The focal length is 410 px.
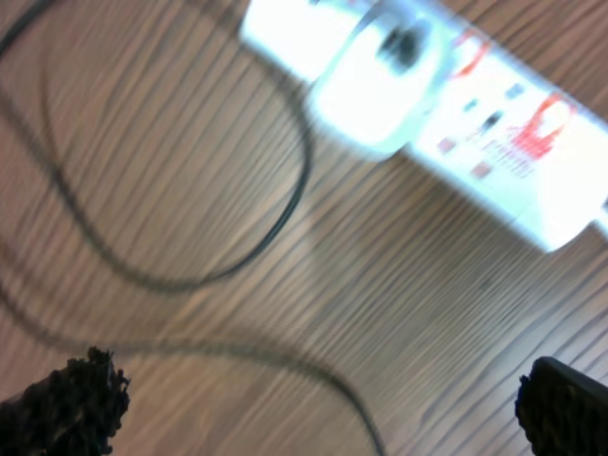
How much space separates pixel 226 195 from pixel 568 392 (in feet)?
0.702

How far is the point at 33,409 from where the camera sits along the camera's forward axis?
70mm

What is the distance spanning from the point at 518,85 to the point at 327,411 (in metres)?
0.225

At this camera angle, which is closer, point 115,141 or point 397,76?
point 397,76

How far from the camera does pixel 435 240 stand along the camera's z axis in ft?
0.787

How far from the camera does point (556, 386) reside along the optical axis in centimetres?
8.1

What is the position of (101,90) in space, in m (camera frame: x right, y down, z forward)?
(-0.125, -0.086, 0.262)

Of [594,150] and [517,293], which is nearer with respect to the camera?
[594,150]

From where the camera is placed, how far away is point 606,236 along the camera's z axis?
0.724 ft

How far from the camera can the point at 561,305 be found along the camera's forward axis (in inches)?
9.15

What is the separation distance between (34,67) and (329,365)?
0.266 metres

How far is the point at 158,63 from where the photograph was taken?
253mm

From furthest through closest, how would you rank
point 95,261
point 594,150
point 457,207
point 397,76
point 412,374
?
point 95,261 > point 412,374 > point 457,207 > point 594,150 > point 397,76

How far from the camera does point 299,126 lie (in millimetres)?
243

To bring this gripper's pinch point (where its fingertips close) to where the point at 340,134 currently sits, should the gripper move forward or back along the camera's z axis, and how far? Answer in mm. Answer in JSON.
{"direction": "forward", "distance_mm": 95}

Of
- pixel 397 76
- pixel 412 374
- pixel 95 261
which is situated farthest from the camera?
pixel 95 261

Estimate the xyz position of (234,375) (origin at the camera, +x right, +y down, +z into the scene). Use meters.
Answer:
(-0.046, 0.099, 0.279)

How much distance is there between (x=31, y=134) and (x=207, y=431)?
0.755ft

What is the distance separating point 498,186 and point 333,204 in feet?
0.304

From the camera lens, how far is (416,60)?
0.170 meters

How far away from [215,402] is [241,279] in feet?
0.297

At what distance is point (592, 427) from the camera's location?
0.231 feet

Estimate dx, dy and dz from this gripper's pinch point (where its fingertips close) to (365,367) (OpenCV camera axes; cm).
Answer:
(3.4, 5.5, 16.7)

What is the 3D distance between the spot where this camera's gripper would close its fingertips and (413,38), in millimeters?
142

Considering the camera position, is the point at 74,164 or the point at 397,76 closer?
the point at 397,76

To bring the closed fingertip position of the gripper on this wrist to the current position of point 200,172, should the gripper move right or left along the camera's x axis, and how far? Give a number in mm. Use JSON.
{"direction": "left", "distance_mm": 70}

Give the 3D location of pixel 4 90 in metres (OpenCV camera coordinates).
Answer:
(-0.192, -0.088, 0.275)
